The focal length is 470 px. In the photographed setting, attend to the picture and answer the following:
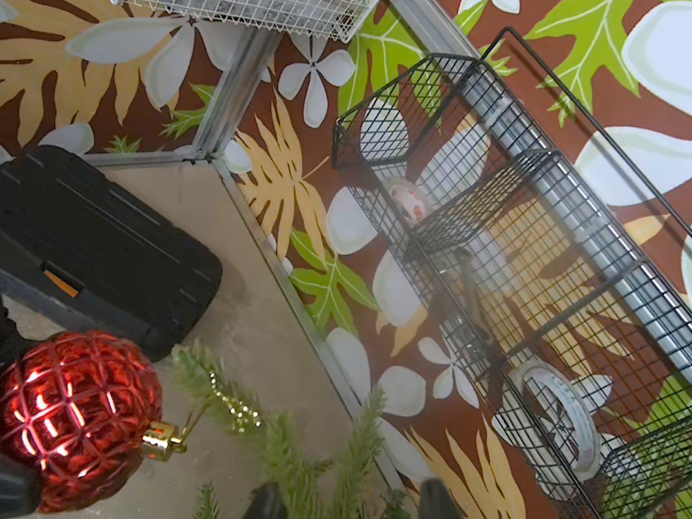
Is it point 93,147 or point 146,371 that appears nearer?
point 146,371

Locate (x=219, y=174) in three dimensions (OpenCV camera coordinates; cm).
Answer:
(-20.6, -13.1, 77.1)

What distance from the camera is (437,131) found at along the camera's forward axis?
51.6 centimetres

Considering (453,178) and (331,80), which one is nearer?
(453,178)

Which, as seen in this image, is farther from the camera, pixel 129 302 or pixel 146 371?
pixel 129 302

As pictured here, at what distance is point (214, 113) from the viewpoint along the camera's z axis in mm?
743

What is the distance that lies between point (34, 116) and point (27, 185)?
14.7cm

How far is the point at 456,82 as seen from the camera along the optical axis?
0.447 metres

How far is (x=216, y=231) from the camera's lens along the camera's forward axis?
0.684m

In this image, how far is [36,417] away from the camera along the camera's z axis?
14.3 cm

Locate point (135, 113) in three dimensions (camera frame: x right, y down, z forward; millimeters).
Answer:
(-301, -195, 672)

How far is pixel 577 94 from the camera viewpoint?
0.414 meters

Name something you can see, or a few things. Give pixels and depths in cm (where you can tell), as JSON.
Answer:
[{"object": "bauble", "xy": [73, 416], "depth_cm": 14.6}, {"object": "sprig", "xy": [314, 513]}]

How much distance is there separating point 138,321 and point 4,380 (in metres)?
0.346

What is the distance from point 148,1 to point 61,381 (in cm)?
31.3

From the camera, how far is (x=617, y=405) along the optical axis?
0.446 m

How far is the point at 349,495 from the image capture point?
0.651ft

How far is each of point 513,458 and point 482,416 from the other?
5.1cm
